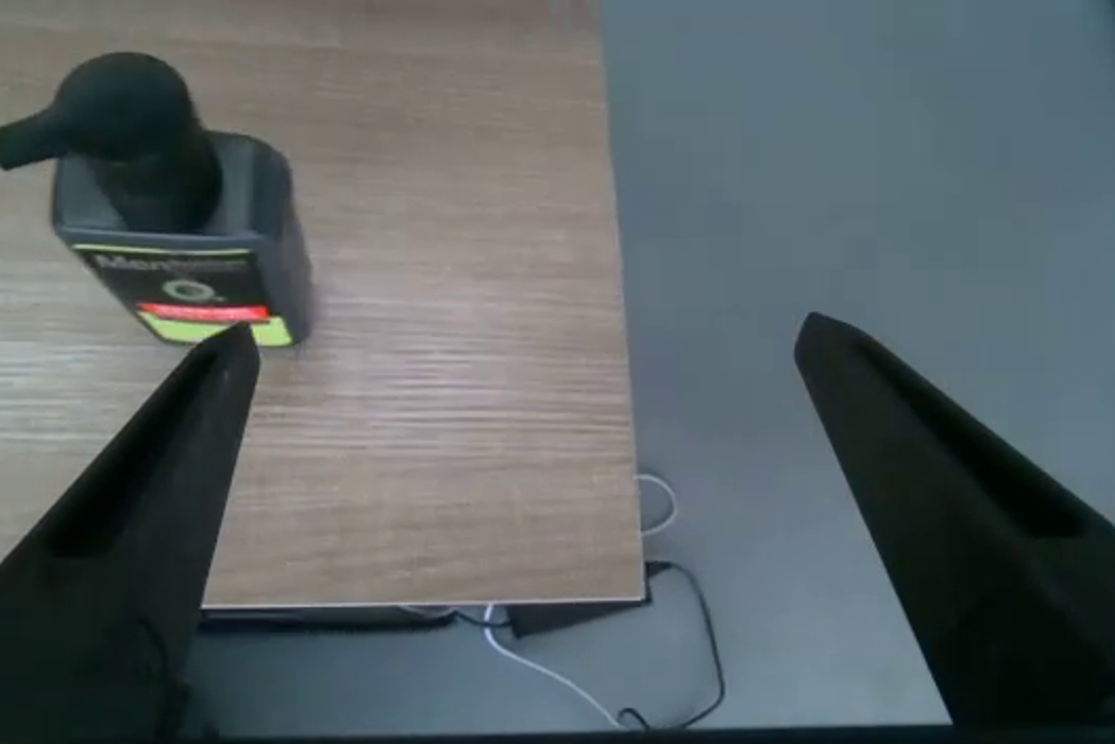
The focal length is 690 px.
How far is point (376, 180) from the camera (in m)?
0.32
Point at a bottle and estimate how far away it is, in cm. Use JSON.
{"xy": [173, 220], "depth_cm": 19.5}
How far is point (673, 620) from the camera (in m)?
0.94
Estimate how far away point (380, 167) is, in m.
0.33
